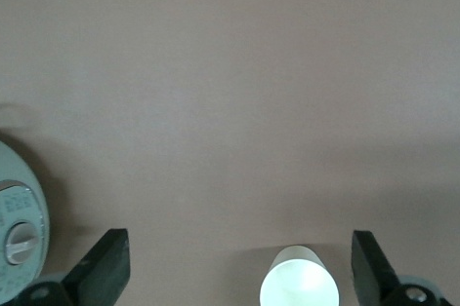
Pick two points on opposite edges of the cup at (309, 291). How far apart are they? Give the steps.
Physical span ~ 7.4 cm
Endpoints: (261, 291), (337, 291)
Span in the image = 337 - 261 = 76 px
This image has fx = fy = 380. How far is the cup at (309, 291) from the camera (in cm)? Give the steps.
Distance from the camera = focal length * physical span / span in the image = 380 * 7.4 / 76 = 37.0 cm
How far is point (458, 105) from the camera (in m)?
0.458
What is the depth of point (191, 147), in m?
0.464
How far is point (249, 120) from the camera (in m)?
0.464
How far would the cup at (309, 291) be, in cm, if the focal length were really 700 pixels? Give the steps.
Distance from the camera = focal length * physical span / span in the image = 700 * 7.4 / 76 = 68.2 cm
